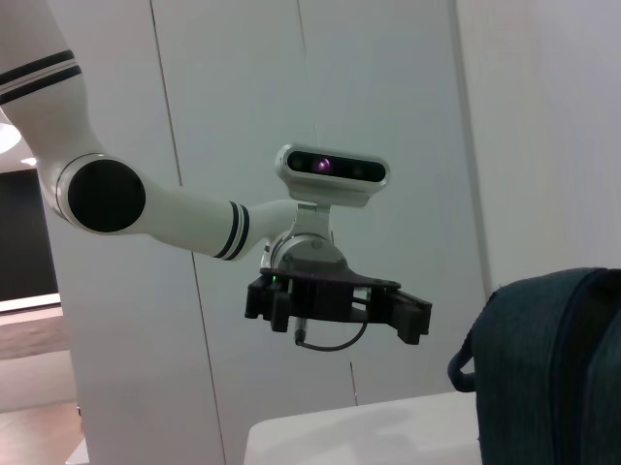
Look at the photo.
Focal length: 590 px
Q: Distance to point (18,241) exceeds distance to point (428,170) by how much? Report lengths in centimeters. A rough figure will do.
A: 218 centimetres
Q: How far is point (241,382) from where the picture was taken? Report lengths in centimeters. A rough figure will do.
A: 159 centimetres
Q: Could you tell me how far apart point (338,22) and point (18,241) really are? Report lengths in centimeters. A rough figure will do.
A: 295 centimetres
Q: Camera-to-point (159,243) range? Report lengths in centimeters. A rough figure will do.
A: 156 centimetres
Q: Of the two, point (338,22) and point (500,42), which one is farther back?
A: point (338,22)
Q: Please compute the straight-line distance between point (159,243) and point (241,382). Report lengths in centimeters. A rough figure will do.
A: 43 centimetres
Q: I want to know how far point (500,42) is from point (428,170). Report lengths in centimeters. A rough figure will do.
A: 38 centimetres
